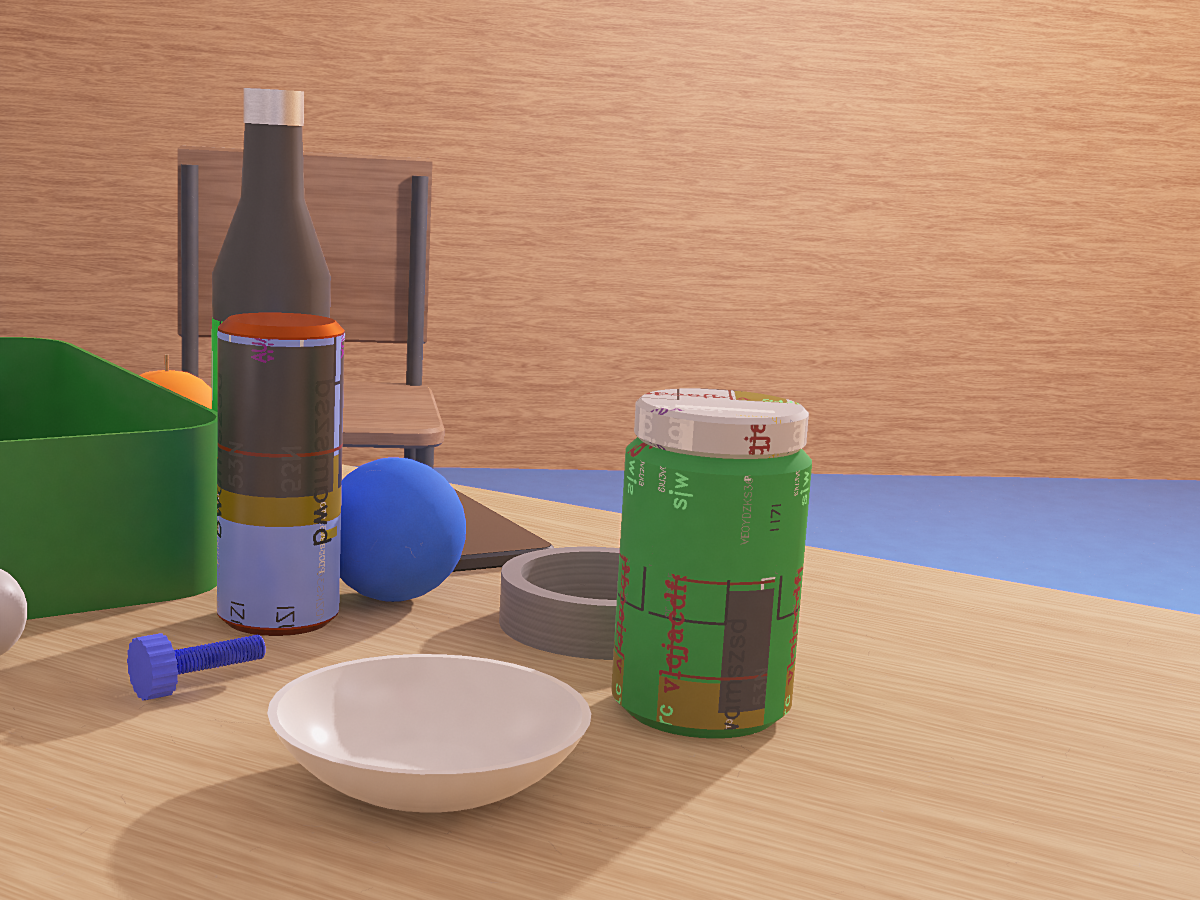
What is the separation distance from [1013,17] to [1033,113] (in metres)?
0.263

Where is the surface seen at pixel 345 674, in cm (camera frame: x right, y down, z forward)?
(-9.2, 8.1, 55.7)

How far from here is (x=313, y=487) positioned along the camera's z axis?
0.653 meters

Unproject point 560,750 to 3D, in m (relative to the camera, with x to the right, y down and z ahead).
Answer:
(-0.013, 0.096, 0.493)

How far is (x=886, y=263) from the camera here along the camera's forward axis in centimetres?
423.4

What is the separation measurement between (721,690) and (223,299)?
1.164 ft

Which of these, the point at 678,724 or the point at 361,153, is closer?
the point at 678,724

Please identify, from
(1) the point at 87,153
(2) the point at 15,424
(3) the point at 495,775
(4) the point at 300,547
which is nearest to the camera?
(3) the point at 495,775

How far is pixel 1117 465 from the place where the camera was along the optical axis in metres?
4.477

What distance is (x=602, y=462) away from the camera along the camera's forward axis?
13.851 ft

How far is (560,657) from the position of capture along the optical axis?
657 mm

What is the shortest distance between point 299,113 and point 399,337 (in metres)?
1.909

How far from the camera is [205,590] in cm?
71.8

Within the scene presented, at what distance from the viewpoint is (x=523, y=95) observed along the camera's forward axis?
398.0cm

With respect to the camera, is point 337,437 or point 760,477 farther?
point 337,437

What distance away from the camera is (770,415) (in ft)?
1.836

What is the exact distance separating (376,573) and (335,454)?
0.202ft
